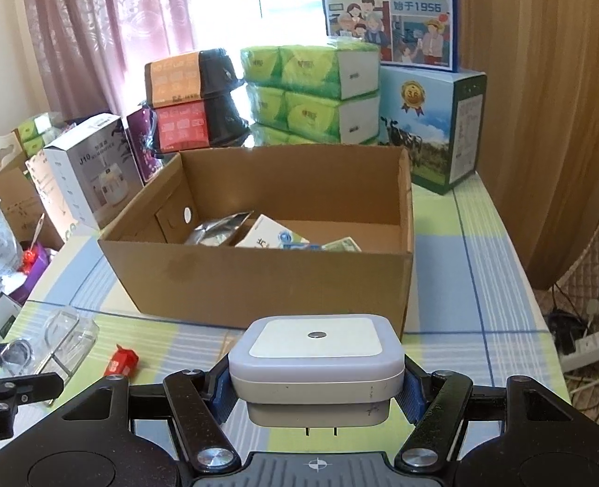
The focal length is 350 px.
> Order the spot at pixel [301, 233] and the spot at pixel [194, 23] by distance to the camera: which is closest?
The spot at pixel [301, 233]
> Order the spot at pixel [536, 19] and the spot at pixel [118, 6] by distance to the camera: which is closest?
The spot at pixel [536, 19]
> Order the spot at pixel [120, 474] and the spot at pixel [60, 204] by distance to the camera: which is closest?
The spot at pixel [120, 474]
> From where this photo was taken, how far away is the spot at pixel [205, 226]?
45.7 cm
